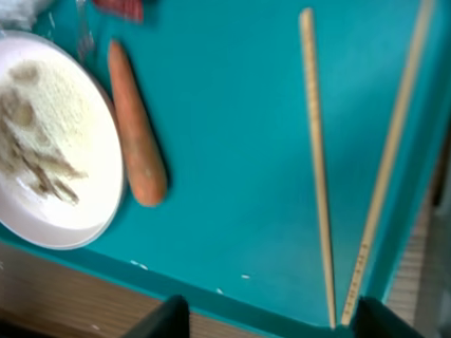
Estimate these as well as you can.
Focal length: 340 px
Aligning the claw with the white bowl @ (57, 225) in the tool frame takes 21.1cm to the left and 10.0cm down.
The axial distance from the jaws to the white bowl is 21.5cm.
